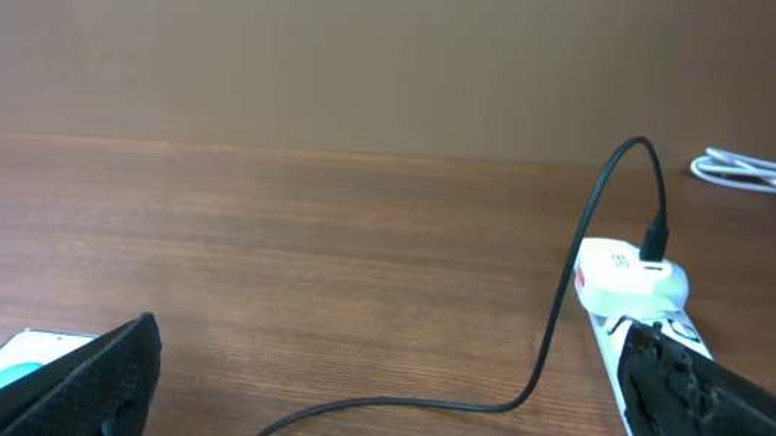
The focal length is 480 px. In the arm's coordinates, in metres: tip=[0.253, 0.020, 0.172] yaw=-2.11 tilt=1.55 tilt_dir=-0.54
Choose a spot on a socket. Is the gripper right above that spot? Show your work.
Socket: at (632, 282)
Spot straight below the gripper: below the image
Error right in the image ≈ 0.165 m
Error up in the image ≈ 0.191 m
Image right, in the arm's axes = (cos(yaw), sin(yaw)) = (cos(-2.11), sin(-2.11)) = (-0.513, -0.858)
Image up, in the arm's axes = (-sin(yaw), cos(yaw)) = (0.858, -0.513)
Move = error right × image right + error up × image up = 0.165 × (-0.513, -0.858) + 0.191 × (0.858, -0.513) = (0.079, -0.240) m
Goal = tip + move = (0.253, 0.020) + (0.079, -0.240) = (0.332, -0.220) m
Distance to move = √(0.079² + (-0.240)²) = 0.253 m
Lined up (within 0.02 m)? 0.253 ≥ 0.02, so no
